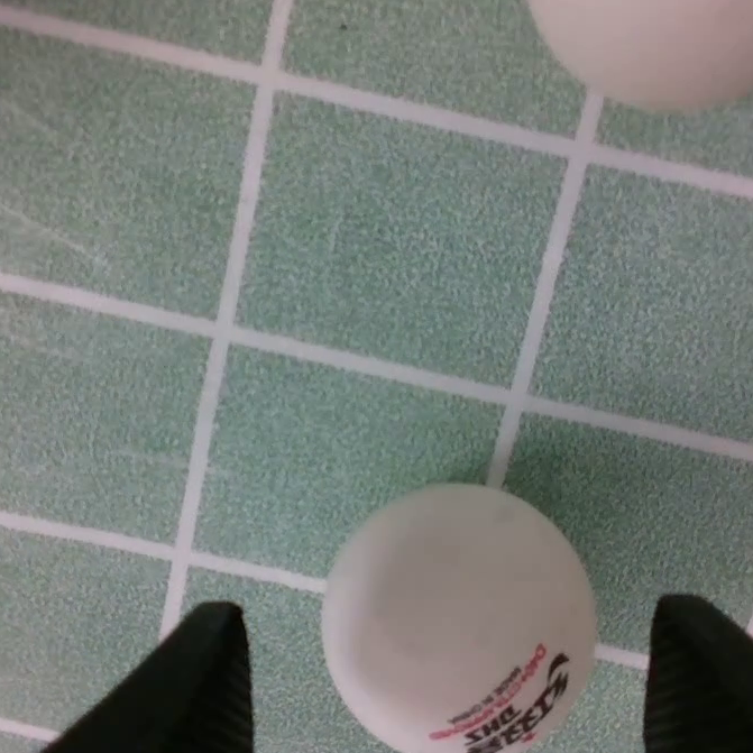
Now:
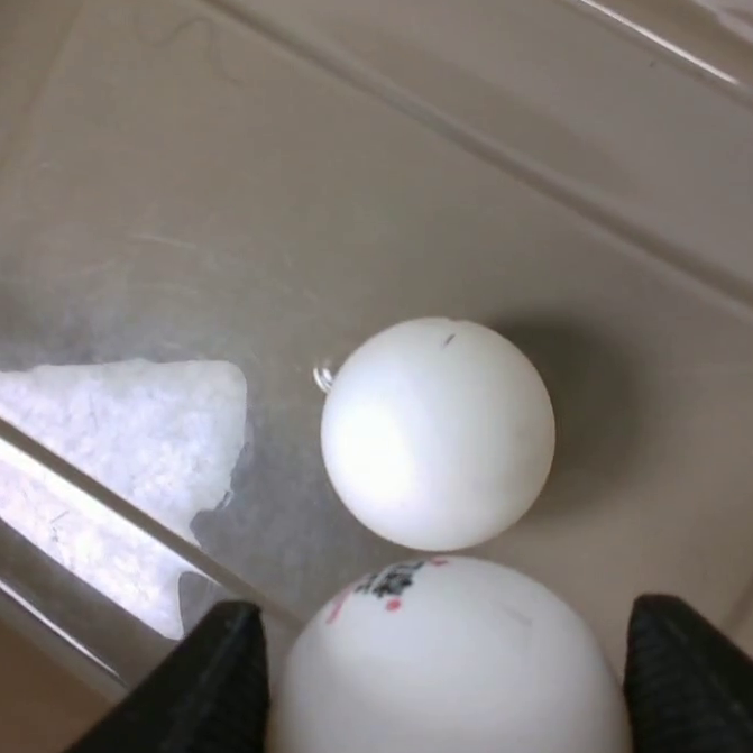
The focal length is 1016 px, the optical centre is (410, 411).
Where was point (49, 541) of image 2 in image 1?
out of view
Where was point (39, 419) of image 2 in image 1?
out of view
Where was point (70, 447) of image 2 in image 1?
out of view
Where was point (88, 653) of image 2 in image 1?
out of view
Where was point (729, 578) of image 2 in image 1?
out of view
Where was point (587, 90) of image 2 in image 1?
out of view
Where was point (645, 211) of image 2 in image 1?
out of view
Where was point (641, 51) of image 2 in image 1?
out of view
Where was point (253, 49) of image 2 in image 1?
out of view
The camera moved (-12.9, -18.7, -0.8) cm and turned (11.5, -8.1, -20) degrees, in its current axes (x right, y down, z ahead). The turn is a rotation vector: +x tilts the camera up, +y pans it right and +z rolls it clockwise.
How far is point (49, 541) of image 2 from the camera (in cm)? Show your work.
In image 1: out of view, so can't triangulate
Depth ≈ 21.6 cm
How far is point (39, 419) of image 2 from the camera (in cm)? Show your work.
In image 1: out of view, so can't triangulate
Depth ≈ 21.7 cm
